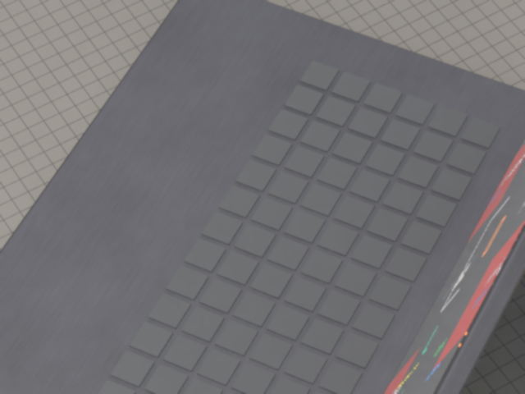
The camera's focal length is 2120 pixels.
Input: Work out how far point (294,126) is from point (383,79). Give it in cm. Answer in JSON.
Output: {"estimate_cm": 5.9}
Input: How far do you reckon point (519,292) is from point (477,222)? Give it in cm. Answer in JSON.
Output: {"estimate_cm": 4.3}
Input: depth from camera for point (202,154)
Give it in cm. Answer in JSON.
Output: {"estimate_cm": 112.0}
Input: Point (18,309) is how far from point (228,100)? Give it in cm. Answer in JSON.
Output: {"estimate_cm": 16.9}
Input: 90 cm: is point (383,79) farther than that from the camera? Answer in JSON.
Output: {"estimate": true}
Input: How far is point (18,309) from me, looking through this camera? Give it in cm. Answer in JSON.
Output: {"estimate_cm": 106.4}
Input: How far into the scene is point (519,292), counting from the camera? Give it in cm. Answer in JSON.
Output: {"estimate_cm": 107.2}
